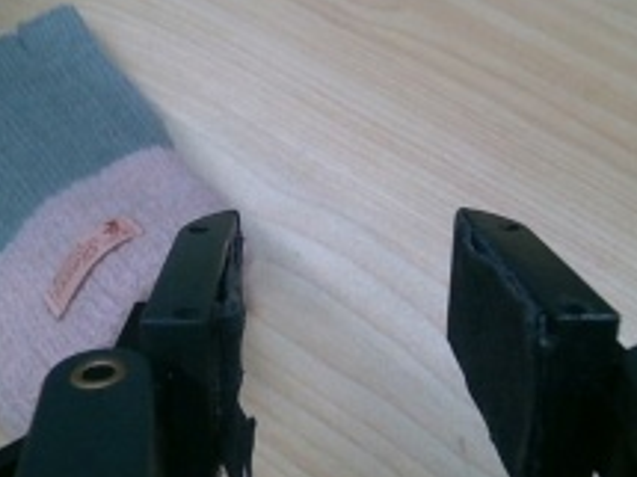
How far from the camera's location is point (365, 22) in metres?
0.263

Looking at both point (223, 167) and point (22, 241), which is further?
point (223, 167)

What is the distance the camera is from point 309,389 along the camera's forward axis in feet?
0.628

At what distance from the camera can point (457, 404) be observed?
19.0 centimetres

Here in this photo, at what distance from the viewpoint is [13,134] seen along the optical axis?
0.214m

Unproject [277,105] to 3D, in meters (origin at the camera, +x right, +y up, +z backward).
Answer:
(-0.016, 0.051, -0.242)

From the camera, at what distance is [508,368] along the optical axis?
8.1 centimetres

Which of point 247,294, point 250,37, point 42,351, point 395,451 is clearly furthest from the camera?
point 250,37

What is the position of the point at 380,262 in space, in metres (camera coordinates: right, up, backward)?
(0.020, -0.008, -0.212)

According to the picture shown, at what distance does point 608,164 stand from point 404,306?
9.3cm

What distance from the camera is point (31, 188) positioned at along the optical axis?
7.81 inches

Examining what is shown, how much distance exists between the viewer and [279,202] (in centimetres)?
22.2

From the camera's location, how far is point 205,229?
102 millimetres

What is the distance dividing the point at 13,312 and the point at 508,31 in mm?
210

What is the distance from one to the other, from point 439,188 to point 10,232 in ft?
0.458

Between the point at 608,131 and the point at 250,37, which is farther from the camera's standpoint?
the point at 250,37

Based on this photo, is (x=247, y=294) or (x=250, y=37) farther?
(x=250, y=37)

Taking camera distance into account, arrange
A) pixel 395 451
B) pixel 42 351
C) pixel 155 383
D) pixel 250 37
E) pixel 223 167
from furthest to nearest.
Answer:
pixel 250 37 > pixel 223 167 > pixel 395 451 > pixel 42 351 > pixel 155 383

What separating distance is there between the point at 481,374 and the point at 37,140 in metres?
0.177

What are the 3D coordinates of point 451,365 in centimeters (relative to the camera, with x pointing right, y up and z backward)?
(4.0, -3.8, -19.5)

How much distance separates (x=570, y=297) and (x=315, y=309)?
133 millimetres

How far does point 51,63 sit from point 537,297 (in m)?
0.214

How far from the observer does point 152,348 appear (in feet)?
0.236
